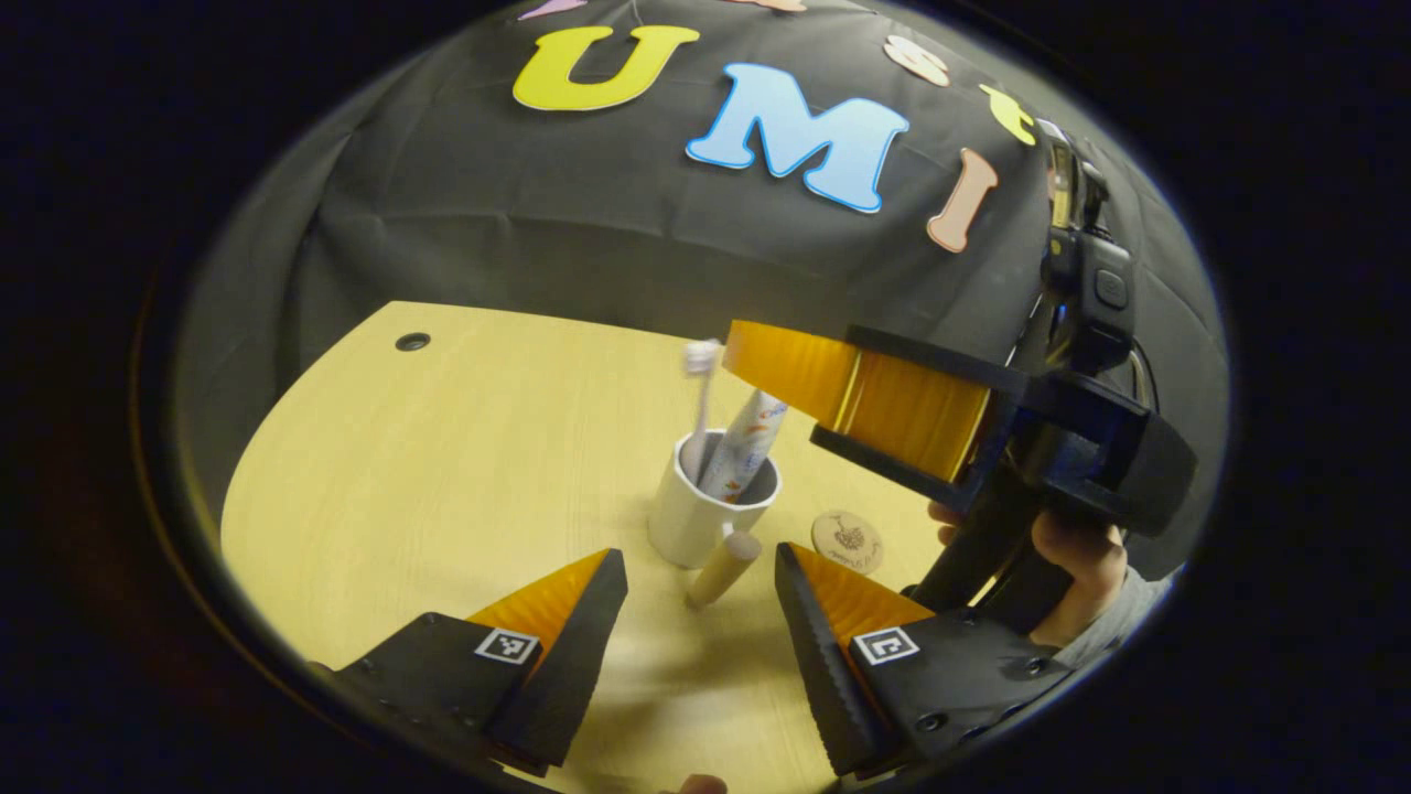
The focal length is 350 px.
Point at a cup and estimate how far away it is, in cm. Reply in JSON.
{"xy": [692, 519], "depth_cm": 23.4}
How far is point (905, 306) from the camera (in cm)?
64.8
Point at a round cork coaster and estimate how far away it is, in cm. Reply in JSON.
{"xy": [844, 536], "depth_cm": 35.9}
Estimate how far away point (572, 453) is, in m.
0.339
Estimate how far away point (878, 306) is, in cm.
67.2
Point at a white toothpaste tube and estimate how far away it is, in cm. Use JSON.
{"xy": [742, 450], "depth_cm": 22.7}
